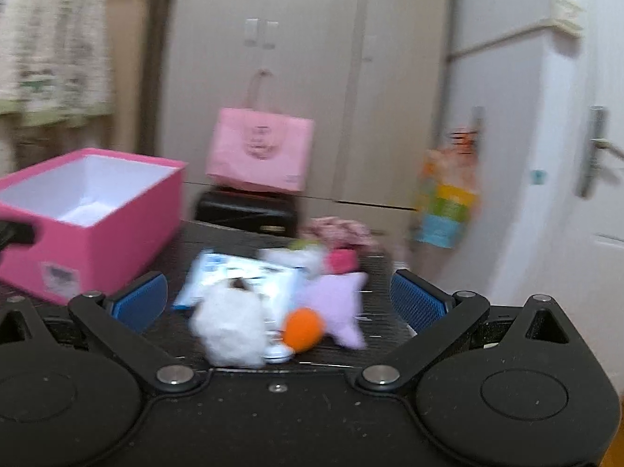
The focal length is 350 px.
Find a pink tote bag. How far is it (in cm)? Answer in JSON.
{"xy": [257, 151], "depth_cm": 117.6}
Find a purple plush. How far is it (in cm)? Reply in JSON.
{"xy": [333, 296], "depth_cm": 37.8}
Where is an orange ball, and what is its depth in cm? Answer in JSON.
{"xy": [304, 324], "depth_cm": 33.3}
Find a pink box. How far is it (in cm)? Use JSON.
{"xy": [99, 205], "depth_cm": 59.9}
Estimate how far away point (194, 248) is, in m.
0.531
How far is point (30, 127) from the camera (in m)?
0.963
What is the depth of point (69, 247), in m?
0.301
